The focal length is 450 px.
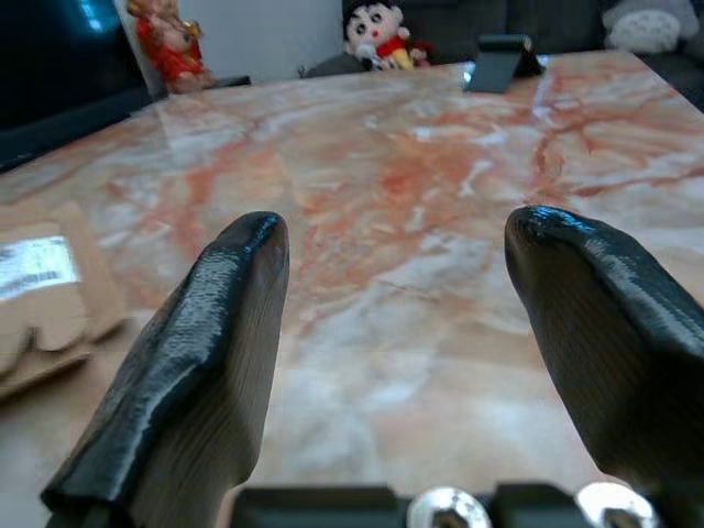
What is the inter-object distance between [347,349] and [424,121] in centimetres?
37.3

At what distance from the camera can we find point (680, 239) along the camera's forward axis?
261mm

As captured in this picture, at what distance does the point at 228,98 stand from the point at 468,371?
2.521ft

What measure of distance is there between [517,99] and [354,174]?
26.2cm

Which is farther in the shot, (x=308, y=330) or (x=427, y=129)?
(x=427, y=129)

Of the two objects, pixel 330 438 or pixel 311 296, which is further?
pixel 311 296

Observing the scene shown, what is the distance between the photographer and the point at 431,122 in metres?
0.515

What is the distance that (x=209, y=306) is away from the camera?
62mm

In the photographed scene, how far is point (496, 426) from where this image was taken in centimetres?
17.5

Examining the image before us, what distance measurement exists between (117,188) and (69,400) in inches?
12.84

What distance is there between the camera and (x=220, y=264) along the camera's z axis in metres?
0.070

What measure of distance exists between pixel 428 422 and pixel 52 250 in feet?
1.048

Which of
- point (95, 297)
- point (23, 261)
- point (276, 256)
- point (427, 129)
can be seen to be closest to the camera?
point (276, 256)

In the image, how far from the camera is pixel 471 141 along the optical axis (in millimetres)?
444

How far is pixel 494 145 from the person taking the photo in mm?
427

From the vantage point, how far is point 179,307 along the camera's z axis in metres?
0.062

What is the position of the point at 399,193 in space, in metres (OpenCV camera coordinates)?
(0.041, -0.053, 0.368)

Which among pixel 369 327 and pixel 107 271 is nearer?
pixel 369 327

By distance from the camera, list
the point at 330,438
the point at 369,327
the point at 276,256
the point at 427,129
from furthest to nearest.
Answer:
the point at 427,129 > the point at 369,327 > the point at 330,438 > the point at 276,256

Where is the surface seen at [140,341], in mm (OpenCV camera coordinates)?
(-28, 11, 61)

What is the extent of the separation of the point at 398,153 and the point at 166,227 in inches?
8.95

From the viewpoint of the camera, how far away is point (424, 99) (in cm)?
60.5

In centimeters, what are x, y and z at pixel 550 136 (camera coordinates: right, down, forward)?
(19.0, -11.5, 42.5)
